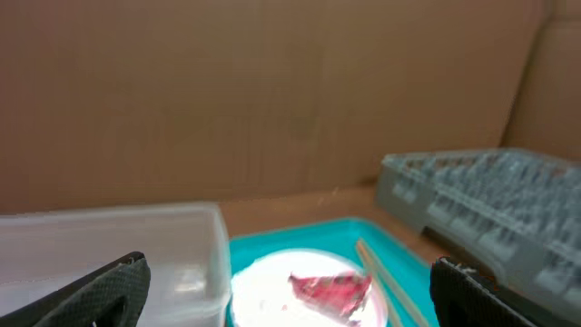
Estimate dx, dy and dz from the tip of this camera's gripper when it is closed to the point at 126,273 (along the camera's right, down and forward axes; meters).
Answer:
(-0.045, -0.003, -0.013)

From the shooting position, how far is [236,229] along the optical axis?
0.54 meters

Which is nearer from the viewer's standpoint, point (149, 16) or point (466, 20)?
point (149, 16)

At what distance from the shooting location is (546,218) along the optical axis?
1.770ft

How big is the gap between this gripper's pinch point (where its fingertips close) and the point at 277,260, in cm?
35.2

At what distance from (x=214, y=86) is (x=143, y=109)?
0.13 m

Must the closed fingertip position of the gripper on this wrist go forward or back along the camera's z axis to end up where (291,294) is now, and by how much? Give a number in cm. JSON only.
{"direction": "forward", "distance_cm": 28.3}

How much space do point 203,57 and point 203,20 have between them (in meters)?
0.06

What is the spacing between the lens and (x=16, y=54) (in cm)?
44.8

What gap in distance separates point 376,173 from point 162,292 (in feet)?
1.90

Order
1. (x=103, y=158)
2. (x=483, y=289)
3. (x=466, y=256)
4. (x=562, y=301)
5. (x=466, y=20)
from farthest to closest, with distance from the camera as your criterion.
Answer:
(x=466, y=20), (x=103, y=158), (x=466, y=256), (x=562, y=301), (x=483, y=289)

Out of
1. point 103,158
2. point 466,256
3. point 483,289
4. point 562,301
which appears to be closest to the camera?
point 483,289

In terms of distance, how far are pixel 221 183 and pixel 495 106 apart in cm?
83.5

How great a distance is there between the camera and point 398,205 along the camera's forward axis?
2.038 feet

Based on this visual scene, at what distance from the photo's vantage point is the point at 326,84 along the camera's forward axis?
643 millimetres

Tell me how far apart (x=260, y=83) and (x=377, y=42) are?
28.5cm

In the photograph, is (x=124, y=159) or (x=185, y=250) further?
(x=124, y=159)

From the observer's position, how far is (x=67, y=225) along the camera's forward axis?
342 mm

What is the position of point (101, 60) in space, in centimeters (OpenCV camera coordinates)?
(-31.7, -17.3, 48.5)

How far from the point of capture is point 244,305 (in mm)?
352

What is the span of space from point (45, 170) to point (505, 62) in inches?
44.65

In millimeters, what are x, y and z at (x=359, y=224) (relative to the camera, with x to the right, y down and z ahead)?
(127, 113, 556)

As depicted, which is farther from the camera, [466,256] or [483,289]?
[466,256]

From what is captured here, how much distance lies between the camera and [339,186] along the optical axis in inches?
29.53

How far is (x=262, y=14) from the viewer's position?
1.795 feet

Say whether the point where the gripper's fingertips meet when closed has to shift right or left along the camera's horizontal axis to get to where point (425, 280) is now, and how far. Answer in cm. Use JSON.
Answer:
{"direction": "right", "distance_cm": 20.0}

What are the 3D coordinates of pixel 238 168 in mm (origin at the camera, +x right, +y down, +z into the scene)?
(-114, 8, 633)
